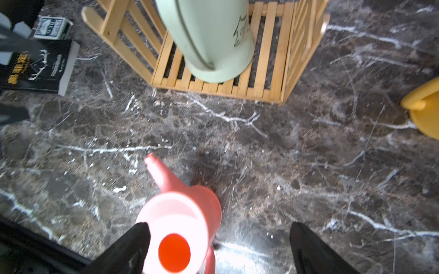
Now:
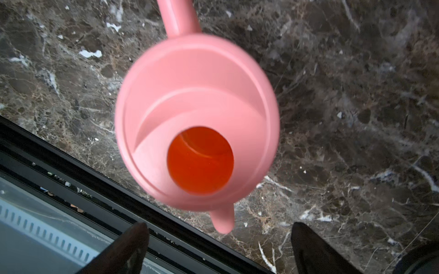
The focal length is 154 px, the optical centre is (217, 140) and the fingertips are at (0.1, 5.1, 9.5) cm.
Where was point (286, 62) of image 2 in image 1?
[233, 164]
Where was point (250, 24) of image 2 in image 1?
[207, 150]
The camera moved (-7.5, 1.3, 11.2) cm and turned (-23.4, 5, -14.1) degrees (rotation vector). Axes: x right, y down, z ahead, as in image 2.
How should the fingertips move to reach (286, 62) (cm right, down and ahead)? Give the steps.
Match in image 1: (233, 164)
Lens distortion: small
Without the rotation = (233, 164) rotated by (23.4, -5, 14.1) degrees = (221, 102)
Shift in x = 221 − 286 = -65 px
Pixels from centre = 221 − 217 = 4 px
Depth = (focal length × move right − pixels from centre × move ahead) ÷ shift = (154 × (-7.5) − 4 × 11.2) ÷ (-65) = (-1155 − 44.8) ÷ (-65) = -1199.8 ÷ (-65) = 18.5 cm
Right of the camera ≈ 8.4 cm
Down from the camera ≈ -8.8 cm
Offset = (right, down, depth) − fingertips = (8.4, -8.8, 18.5) − (0.1, 5.1, 9.5) = (8.3, -13.9, 9.0) cm
If I closed now, would that point be between the fingertips? no
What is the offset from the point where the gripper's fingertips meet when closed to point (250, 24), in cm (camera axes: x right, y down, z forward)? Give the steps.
Match in image 1: (207, 150)
Lens distortion: small, but non-square pixels can throw off triangulation
Depth ≈ 18.1 cm
Right of the camera ≈ 3.9 cm
Down from the camera ≈ -12.8 cm
Offset = (right, down, depth) − fingertips = (3.9, -12.8, 18.1) − (0.1, 5.1, 9.5) = (3.8, -17.9, 8.6) cm
If I closed now, would that point be between the fingertips? no
